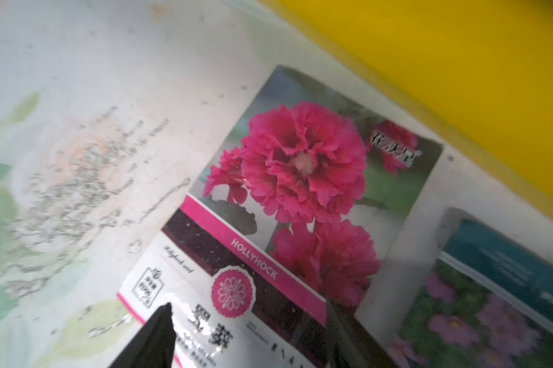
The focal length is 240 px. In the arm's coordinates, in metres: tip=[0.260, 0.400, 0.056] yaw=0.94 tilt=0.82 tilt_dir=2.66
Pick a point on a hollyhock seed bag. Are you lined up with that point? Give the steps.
Hollyhock seed bag: pixel (298, 189)
Going straight down, the gripper lands at: (255, 300)
Error right in the picture ≈ 0.027 m
Error up in the picture ≈ 0.057 m
Picture right, in the arm's axes = (cos(yaw), sin(yaw)) = (cos(0.94), sin(0.94)) = (0.590, 0.808)
Picture up, in the arm's axes = (-sin(yaw), cos(yaw)) = (-0.808, 0.590)
Move = error right * picture right + error up * picture up = 0.027 * (0.590, 0.808) + 0.057 * (-0.808, 0.590) = (-0.030, 0.055) m
New position = tip + move = (0.260, 0.400) + (-0.030, 0.055) = (0.230, 0.455) m
Length of the move = sqrt((-0.030)^2 + 0.055^2) = 0.063 m
Lined up (within 0.02 m)? 0.063 >= 0.02, so no
